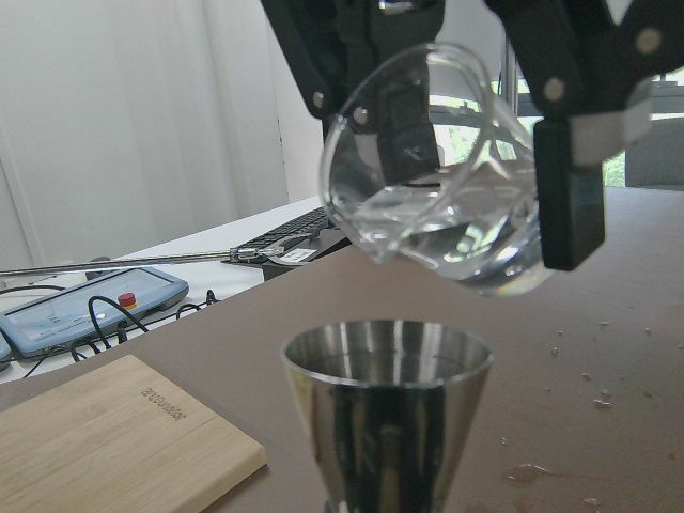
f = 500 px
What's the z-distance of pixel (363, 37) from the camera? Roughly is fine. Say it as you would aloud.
fifteen centimetres
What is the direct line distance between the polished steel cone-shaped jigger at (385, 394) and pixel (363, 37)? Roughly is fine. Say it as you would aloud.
ten centimetres
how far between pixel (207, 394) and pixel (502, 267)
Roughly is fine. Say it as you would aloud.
forty centimetres
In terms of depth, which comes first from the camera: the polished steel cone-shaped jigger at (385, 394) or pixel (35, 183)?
the polished steel cone-shaped jigger at (385, 394)
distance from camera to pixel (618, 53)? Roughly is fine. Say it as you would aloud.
twelve centimetres
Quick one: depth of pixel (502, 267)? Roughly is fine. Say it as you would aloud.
fifteen centimetres
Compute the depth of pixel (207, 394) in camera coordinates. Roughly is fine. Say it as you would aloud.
forty-nine centimetres
